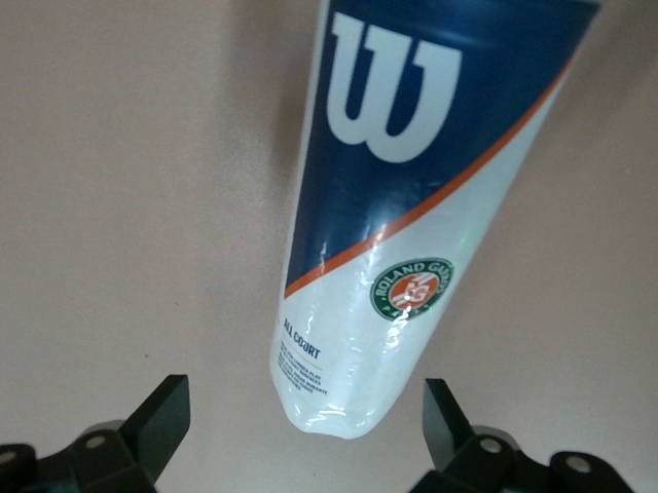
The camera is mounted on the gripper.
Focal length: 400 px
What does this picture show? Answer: It shows a blue and white Roland Garros tennis ball container on a beige surface, seen from above a black two-fingered gripper.
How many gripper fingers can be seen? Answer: Two gripper fingers can be seen.
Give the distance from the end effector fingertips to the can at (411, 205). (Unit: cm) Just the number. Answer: 9.6
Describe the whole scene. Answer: A shiny blue and white Wilson container with an orange stripe, a large white W and a round Roland Garros logo lies on a plain beige surface. It extends past the top of the picture. Two black gripper fingers reach in from the bottom corners.
